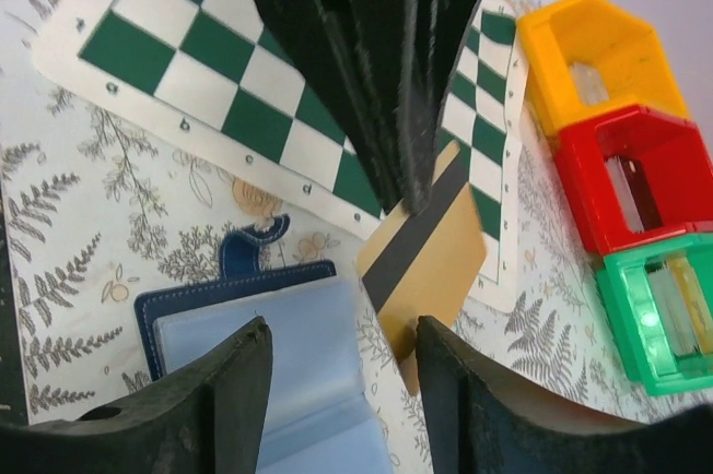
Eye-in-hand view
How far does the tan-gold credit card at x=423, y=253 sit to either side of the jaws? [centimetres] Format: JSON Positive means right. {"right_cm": 2.7}
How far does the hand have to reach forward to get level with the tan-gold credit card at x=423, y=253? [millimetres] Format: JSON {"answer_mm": 23}
